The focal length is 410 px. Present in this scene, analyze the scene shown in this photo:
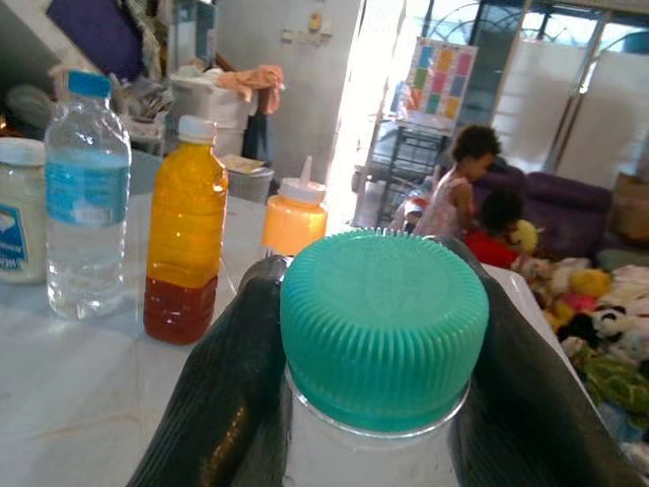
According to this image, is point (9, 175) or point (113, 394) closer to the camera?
point (113, 394)

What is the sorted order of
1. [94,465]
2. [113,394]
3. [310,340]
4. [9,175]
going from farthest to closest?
[9,175], [113,394], [94,465], [310,340]

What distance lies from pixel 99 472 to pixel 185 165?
0.685ft

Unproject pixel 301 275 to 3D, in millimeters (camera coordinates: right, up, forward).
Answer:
(-4, -6, 65)

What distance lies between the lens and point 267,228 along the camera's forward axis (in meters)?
0.320

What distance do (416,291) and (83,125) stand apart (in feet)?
1.100

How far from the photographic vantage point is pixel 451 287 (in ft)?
0.210

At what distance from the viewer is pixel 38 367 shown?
0.301 meters

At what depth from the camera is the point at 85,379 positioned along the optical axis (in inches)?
11.80

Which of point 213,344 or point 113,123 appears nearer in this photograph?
point 213,344

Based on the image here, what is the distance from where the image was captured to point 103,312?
1.229 ft

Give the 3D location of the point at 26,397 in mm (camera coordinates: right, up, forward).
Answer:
(-201, -107, 274)

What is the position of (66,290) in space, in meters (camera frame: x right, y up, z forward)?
(-0.220, -0.044, 0.345)

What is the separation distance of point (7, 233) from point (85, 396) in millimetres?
184

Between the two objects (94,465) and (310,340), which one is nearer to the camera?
(310,340)

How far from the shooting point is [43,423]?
258mm

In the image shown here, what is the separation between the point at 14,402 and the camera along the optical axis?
26.8 cm

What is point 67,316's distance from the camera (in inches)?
13.86

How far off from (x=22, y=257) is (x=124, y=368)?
0.527 feet

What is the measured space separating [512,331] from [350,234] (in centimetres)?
3.1

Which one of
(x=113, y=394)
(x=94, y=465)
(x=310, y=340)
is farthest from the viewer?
(x=113, y=394)

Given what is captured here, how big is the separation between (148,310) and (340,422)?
1.059ft

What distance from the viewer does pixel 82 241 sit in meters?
0.336
